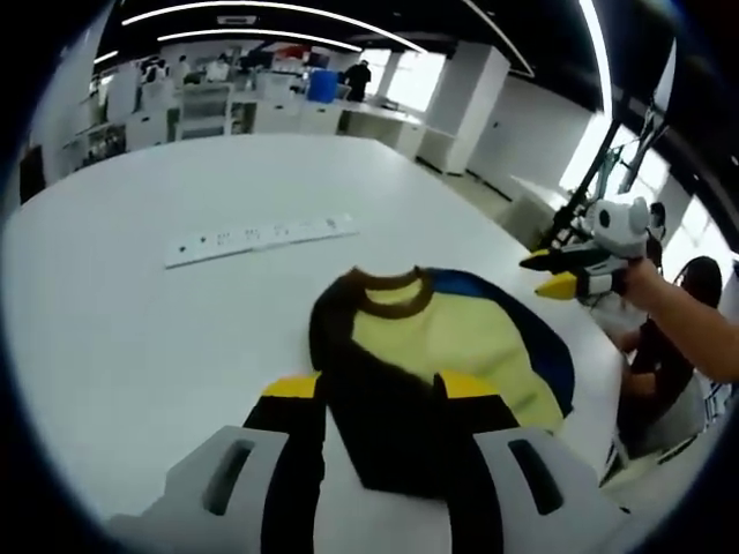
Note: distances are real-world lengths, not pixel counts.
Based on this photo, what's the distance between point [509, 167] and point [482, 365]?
4.638 m
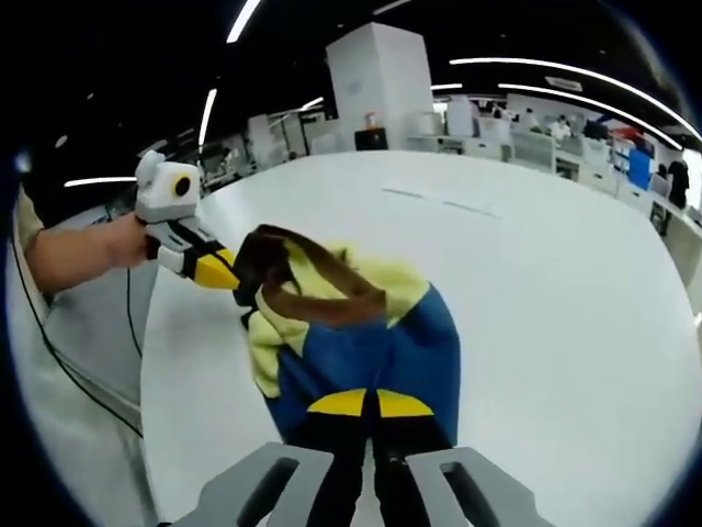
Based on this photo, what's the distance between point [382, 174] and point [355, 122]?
2.845 m
